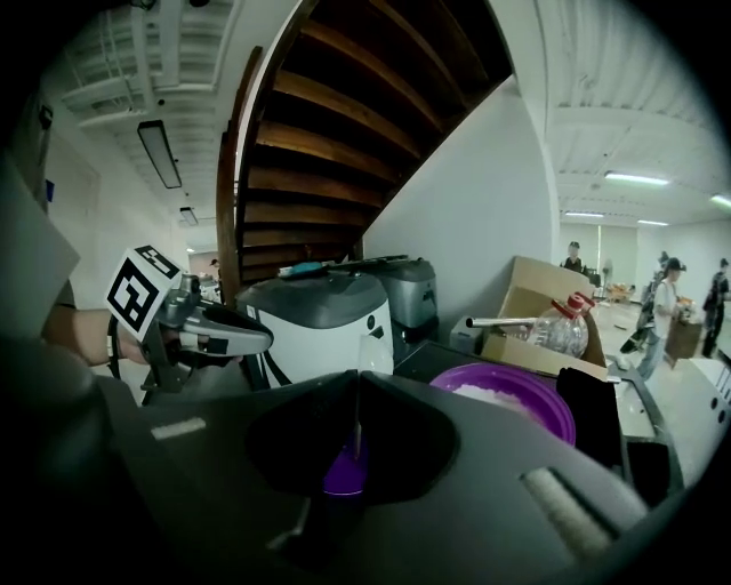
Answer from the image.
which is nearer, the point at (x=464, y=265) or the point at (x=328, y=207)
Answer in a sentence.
Weighing the point at (x=464, y=265) against the point at (x=328, y=207) for camera distance, the nearer is the point at (x=464, y=265).

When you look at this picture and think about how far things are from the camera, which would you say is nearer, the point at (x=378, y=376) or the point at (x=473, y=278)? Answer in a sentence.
Comparing how far the point at (x=378, y=376) and the point at (x=473, y=278) are from the camera, the nearer is the point at (x=378, y=376).

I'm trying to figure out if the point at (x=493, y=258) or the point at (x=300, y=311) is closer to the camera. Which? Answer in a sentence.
Comparing how far the point at (x=493, y=258) and the point at (x=300, y=311) are from the camera, the nearer is the point at (x=300, y=311).

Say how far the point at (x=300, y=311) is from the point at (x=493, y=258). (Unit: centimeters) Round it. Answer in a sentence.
The direct distance between the point at (x=300, y=311) and the point at (x=493, y=258) works out to 130 cm.

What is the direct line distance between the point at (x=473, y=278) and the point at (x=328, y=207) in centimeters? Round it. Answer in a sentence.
A string stretched from the point at (x=473, y=278) to the point at (x=328, y=207) would measure 133 cm.

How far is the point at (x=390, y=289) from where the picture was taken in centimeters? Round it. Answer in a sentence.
The point at (x=390, y=289) has a depth from the camera of 104 cm.

